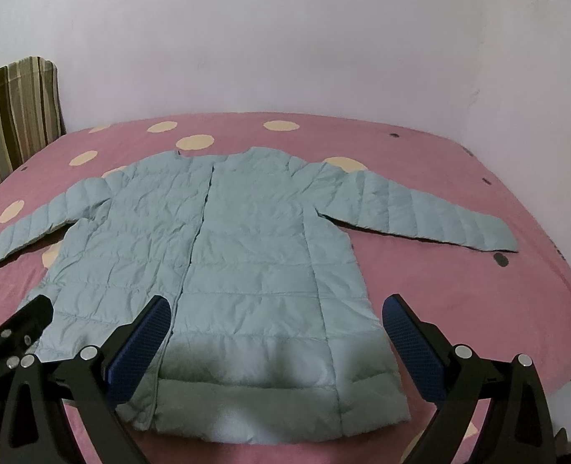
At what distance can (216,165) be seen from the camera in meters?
0.523

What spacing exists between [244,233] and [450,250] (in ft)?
1.143

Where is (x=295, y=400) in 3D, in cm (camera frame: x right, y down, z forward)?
(1.0, 14.7, 19.0)

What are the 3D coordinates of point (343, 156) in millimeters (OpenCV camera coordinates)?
(147, -190, 624)

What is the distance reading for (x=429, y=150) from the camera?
0.743 m

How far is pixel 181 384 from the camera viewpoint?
0.615 ft

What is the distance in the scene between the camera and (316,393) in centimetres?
19.7

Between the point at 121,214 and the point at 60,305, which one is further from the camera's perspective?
the point at 121,214

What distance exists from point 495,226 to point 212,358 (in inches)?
23.41

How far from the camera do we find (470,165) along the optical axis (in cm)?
71.5

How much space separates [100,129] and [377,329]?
3.919 ft

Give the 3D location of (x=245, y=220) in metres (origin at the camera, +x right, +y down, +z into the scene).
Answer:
(-0.061, -0.017, 0.388)

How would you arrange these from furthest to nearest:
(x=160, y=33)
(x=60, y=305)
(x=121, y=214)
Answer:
(x=160, y=33)
(x=121, y=214)
(x=60, y=305)

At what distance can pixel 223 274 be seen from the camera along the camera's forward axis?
0.299 meters

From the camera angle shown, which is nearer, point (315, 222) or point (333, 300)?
point (333, 300)

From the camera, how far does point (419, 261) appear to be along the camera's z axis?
0.358 metres

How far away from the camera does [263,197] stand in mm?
442

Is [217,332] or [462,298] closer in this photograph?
[217,332]

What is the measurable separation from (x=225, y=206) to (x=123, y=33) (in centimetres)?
93.9

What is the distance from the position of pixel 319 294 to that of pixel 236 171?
32.1cm

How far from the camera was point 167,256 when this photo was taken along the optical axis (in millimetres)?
313

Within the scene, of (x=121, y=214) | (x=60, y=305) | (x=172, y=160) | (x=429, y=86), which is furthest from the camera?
(x=429, y=86)

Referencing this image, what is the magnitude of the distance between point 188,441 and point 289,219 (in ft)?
1.073
